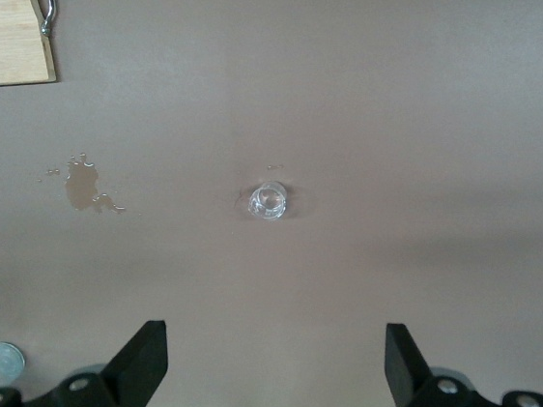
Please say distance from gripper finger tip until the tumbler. 40.9 cm
